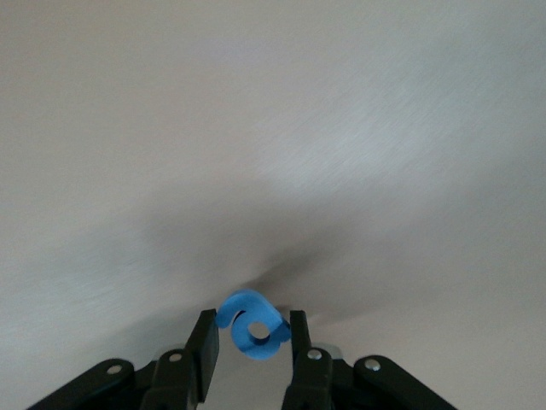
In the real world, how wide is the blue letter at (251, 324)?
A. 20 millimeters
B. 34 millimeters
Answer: B
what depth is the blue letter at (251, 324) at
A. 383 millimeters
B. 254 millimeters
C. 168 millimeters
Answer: C
